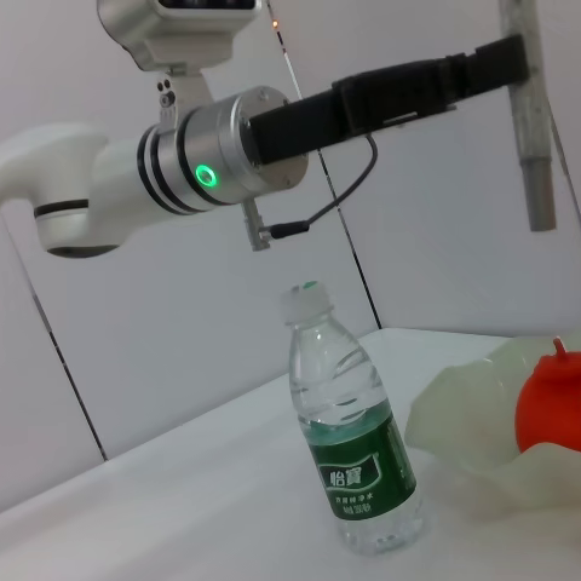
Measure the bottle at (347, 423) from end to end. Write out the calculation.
Physical size: about 17.8 cm
Endpoints: (301, 286), (390, 550)
Size in the image = sqrt((390 - 301)^2 + (550 - 286)^2) = 279 px
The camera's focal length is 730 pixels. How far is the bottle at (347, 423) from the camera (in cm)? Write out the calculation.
Distance = focal length * physical size / size in the image = 730 * 17.8 / 279 = 46.6 cm
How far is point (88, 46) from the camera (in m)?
0.861
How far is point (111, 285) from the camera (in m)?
0.879
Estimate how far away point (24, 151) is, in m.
0.442
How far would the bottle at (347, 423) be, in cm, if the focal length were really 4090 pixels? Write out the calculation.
Distance = focal length * physical size / size in the image = 4090 * 17.8 / 279 = 260.9 cm
